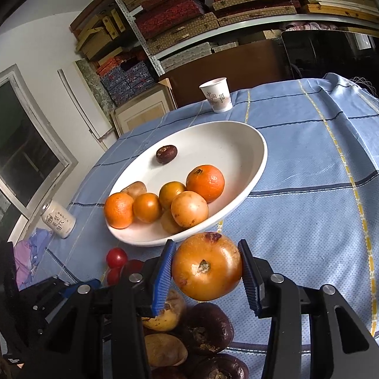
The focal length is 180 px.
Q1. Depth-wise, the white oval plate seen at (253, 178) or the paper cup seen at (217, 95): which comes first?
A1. The white oval plate, by the look of it.

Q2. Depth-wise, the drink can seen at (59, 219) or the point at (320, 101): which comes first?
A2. The point at (320, 101), by the look of it.

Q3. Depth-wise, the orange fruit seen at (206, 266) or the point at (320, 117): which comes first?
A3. The orange fruit seen at (206, 266), by the look of it.

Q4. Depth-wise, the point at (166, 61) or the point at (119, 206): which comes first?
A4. The point at (119, 206), by the look of it.

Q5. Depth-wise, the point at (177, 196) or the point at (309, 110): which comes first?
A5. The point at (177, 196), by the look of it.

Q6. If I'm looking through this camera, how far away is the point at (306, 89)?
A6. I'd estimate 35.4 cm.

